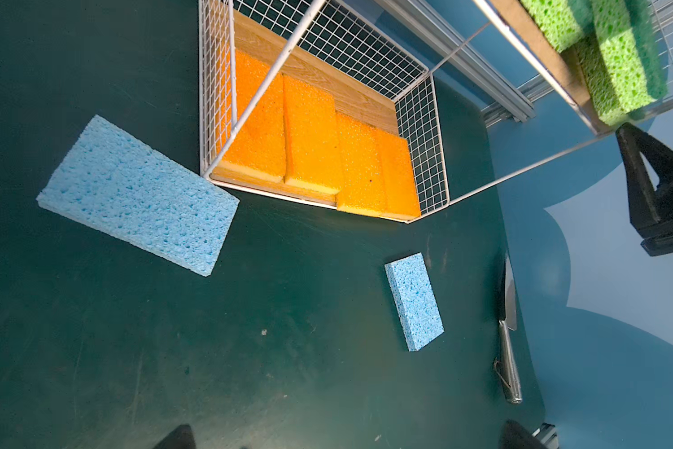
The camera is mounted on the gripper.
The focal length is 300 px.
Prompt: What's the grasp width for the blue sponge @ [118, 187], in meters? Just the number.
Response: 0.072

